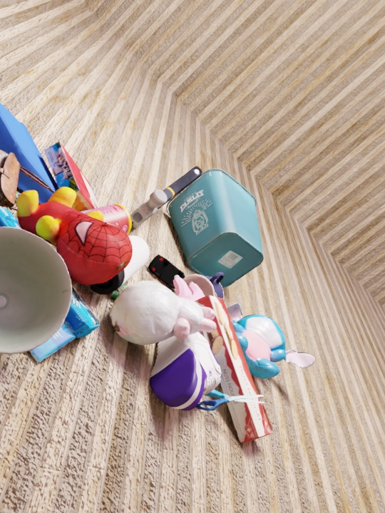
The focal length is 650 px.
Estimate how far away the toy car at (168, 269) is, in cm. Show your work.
Edges: (155, 256), (183, 278)
Physical size parallel to the image plane ~ 7.7 cm
Size in the image = sqrt((183 - 155)**2 + (278 - 256)**2) = 36 px
Depth = focal length * physical size / size in the image = 650 * 7.7 / 36 = 139.0 cm
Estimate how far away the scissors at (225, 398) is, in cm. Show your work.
Edges: (196, 405), (262, 396)
Physical size parallel to the image plane ~ 11.6 cm
Size in the image = sqrt((262 - 196)**2 + (405 - 396)**2) = 67 px
Depth = focal length * physical size / size in the image = 650 * 11.6 / 67 = 112.5 cm
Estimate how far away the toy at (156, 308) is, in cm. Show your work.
Edges: (111, 324), (212, 309)
Physical size parallel to the image plane ~ 17.2 cm
Size in the image = sqrt((212 - 111)**2 + (324 - 309)**2) = 102 px
Depth = focal length * physical size / size in the image = 650 * 17.2 / 102 = 109.6 cm
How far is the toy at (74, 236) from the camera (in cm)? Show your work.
Edges: (24, 191), (110, 280)
Physical size parallel to the image plane ~ 20.1 cm
Size in the image = sqrt((110 - 24)**2 + (280 - 191)**2) = 124 px
Depth = focal length * physical size / size in the image = 650 * 20.1 / 124 = 105.4 cm
